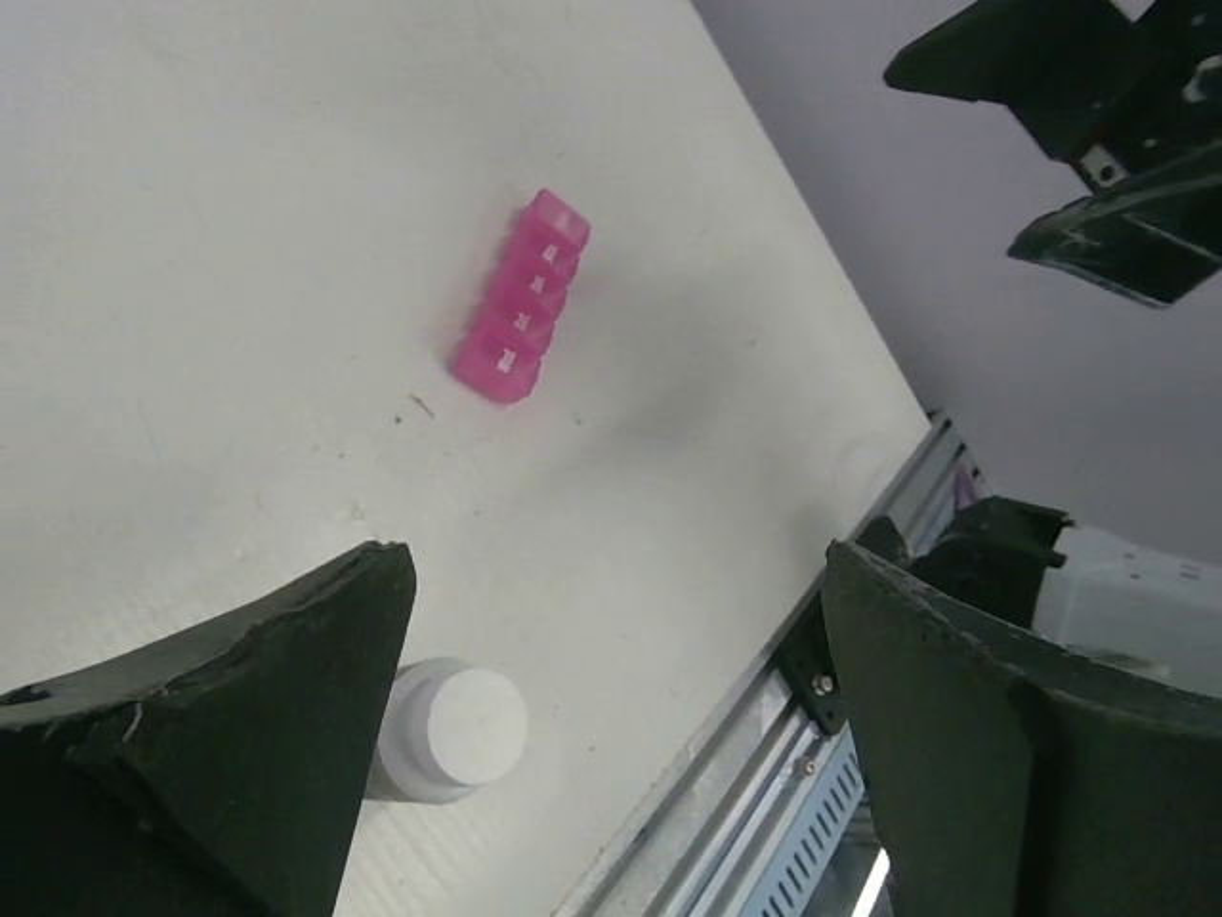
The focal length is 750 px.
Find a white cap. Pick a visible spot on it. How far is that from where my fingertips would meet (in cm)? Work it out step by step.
Where the fingertips would meet: pixel (612, 557), depth ≈ 14.9 cm
White cap: pixel (451, 736), depth ≈ 24.5 cm
Forward = object depth - fingertip depth = 24.5 - 14.9 = 9.6 cm
Right of the fingertips ≈ -5.3 cm
Down from the fingertips ≈ 7.1 cm
Straight-line distance = √(forward² + right² + down²) = √(9.6² + (-5.3)² + 7.1²) = 13.1 cm
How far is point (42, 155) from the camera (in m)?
0.301
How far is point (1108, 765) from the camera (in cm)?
6.2
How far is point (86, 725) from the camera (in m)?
0.061
